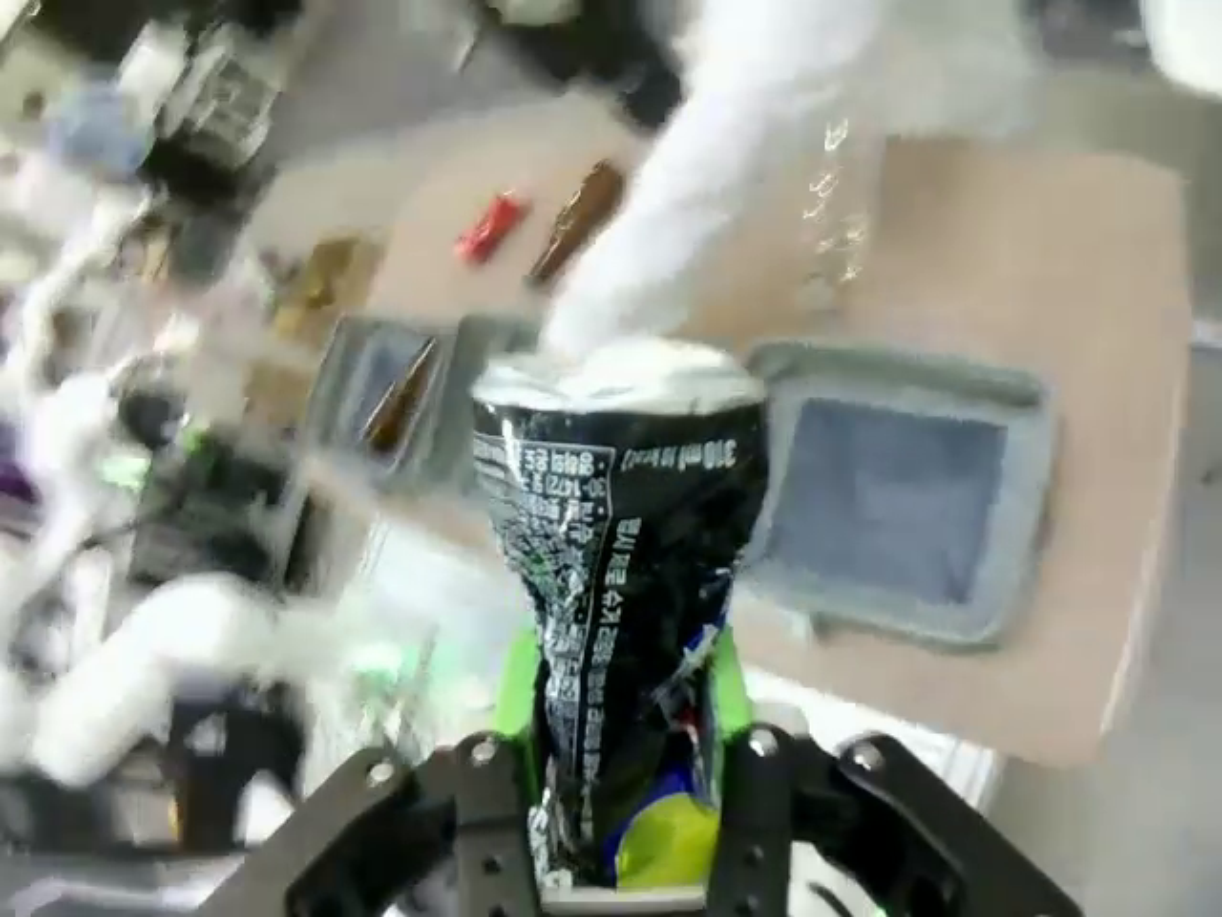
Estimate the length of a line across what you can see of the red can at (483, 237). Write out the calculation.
Actual span ≈ 12.2 cm
Edge pixels: (464, 260), (518, 198)
Span in the image = √((518 - 464)² + (260 - 198)²) = 82 px
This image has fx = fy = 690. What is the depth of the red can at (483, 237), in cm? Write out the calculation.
Depth = focal length · actual span / span in the image = 690 · 12.2 / 82 = 102.7 cm
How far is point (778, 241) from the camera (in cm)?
72.7
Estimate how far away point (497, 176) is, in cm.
102.6
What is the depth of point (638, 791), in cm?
11.6
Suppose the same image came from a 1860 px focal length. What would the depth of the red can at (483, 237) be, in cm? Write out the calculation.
Depth = focal length · actual span / span in the image = 1860 · 12.2 / 82 = 276.7 cm
